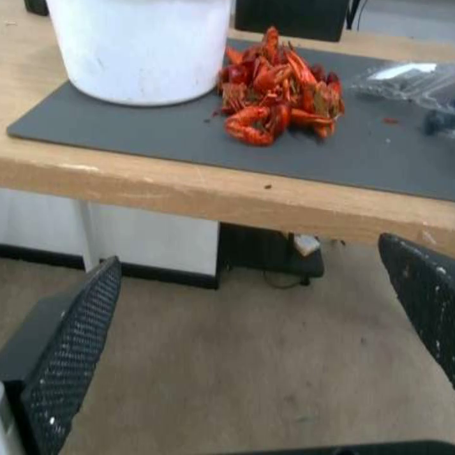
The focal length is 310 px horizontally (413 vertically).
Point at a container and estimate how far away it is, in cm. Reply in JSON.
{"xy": [136, 50], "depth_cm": 29.4}
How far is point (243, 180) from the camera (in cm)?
25.1
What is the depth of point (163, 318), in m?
1.103
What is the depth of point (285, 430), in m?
0.883
